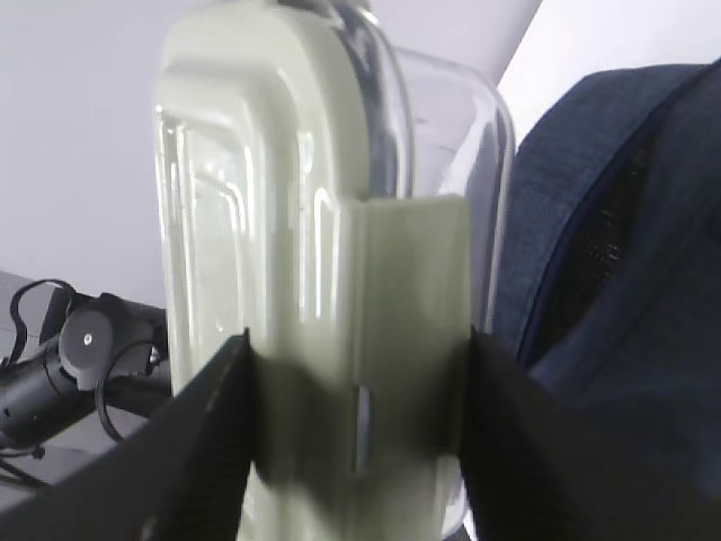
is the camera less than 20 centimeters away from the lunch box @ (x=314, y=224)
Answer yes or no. Yes
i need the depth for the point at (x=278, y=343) Depth: 10.0 centimeters.
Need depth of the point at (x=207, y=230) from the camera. Roughly 12.7 centimeters.
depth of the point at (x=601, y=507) 6.1 centimeters or so.
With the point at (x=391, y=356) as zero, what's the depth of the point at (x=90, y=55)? The point at (x=90, y=55) is 58.6 centimeters farther back.
